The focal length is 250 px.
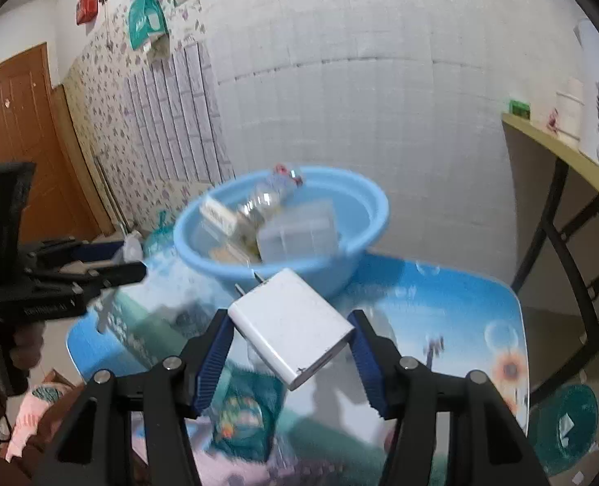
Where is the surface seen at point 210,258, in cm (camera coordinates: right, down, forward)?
(-10.0, 1.8, 27.0)

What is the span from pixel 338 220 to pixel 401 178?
425 mm

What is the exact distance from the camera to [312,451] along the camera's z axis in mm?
147

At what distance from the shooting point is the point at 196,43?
0.628 metres

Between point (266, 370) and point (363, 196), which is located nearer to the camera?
point (266, 370)

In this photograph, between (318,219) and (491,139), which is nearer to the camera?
(318,219)

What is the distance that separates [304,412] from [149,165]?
1.344m

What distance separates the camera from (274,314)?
0.346ft

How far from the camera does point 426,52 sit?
43.3 cm

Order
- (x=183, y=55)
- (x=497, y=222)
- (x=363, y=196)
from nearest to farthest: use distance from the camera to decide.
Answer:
(x=363, y=196) → (x=497, y=222) → (x=183, y=55)

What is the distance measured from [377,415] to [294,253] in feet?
0.507

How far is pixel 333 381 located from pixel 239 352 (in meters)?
0.099

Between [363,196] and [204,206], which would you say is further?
[363,196]

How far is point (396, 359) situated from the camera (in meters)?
0.077

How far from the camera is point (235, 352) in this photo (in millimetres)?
235

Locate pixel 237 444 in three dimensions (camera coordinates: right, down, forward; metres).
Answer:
(-0.048, 0.160, 0.147)

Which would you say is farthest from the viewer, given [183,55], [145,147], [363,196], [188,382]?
[145,147]

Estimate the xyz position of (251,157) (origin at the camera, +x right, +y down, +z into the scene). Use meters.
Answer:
(-0.171, -0.306, 0.850)

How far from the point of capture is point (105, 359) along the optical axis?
8.76 inches

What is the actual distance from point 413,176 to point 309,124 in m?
0.341

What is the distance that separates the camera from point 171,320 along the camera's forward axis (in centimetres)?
27.6

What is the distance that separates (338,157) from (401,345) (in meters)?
0.619

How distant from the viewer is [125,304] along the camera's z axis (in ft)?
1.008
